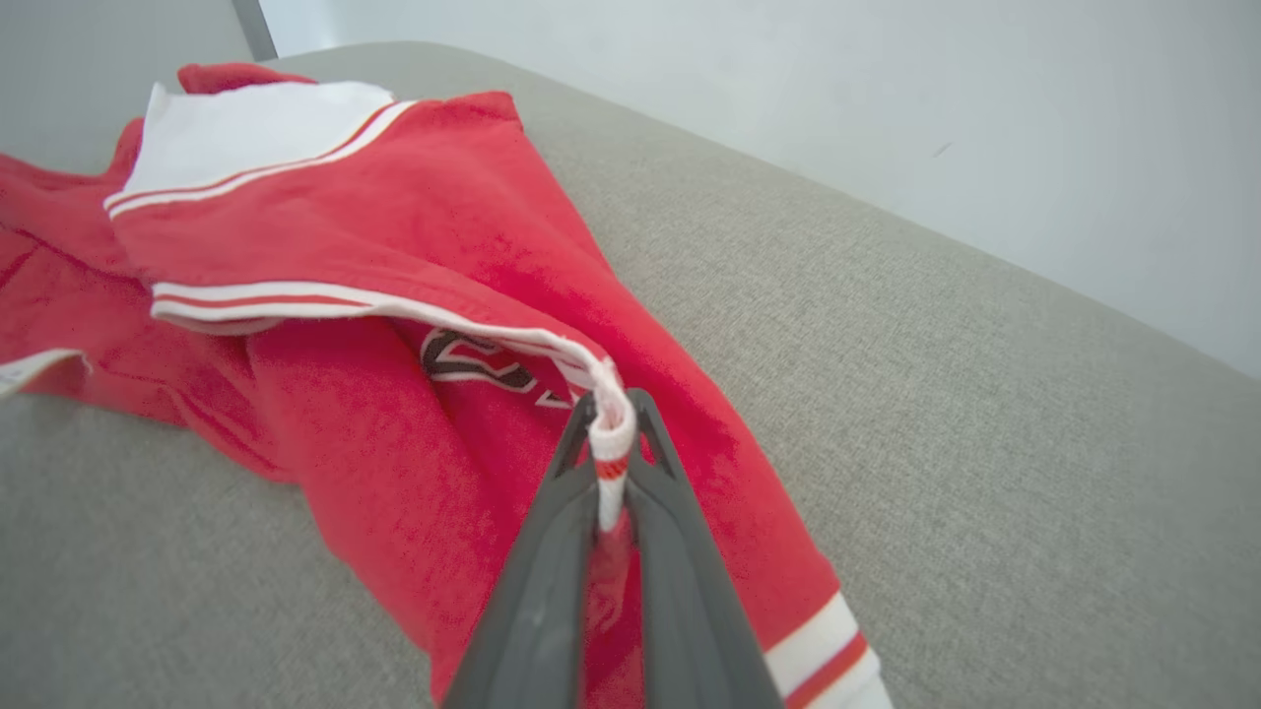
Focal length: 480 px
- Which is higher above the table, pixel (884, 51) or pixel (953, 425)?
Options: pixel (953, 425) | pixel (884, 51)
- pixel (884, 51)
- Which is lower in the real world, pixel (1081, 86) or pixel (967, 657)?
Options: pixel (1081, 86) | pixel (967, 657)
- pixel (967, 657)
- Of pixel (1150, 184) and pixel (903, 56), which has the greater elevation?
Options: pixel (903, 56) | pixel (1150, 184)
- pixel (903, 56)
